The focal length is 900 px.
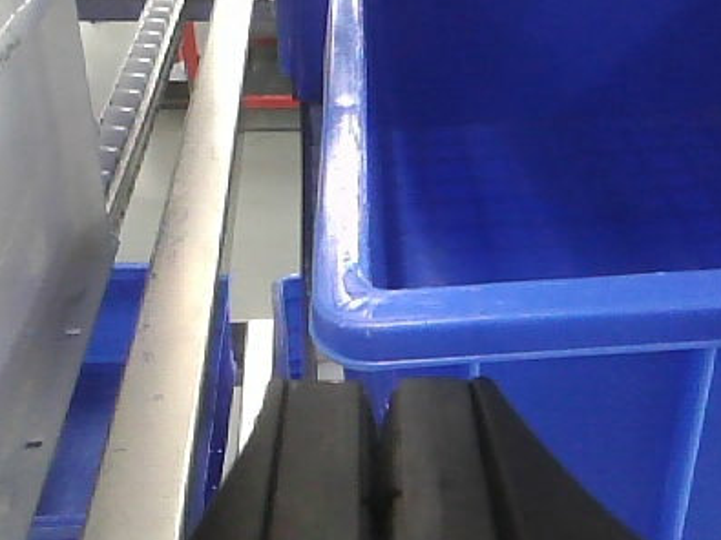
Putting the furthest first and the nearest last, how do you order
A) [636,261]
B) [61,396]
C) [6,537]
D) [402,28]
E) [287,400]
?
[402,28] > [636,261] > [61,396] > [6,537] > [287,400]

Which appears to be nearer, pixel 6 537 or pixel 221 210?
pixel 6 537

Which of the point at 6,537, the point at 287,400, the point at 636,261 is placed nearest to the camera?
the point at 287,400

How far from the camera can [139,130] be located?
71.5 cm

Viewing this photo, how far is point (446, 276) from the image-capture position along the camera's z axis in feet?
1.742

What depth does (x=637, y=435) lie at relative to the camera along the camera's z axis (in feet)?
0.894

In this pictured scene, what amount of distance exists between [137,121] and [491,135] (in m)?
0.283

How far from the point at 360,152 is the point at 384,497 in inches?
9.44

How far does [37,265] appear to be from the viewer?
0.424 m

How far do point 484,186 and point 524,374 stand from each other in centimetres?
37.4

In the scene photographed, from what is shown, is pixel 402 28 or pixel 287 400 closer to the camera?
pixel 287 400

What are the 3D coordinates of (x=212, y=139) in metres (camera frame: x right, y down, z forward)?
(-0.101, -0.090, 0.614)

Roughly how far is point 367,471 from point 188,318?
34.9 cm

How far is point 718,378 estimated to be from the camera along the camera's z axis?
10.14 inches

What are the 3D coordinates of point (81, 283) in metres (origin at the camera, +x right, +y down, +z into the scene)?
(-0.149, 0.007, 0.488)

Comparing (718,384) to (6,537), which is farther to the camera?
(6,537)

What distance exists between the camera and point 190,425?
376 mm

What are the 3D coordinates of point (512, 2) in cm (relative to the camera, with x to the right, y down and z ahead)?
(11.0, -19.4, 63.8)

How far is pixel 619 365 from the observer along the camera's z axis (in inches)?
10.04

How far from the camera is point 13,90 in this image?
0.370m

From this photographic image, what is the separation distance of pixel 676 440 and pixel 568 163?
391mm

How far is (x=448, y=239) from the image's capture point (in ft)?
1.853

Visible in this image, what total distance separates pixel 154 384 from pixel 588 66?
0.427 m
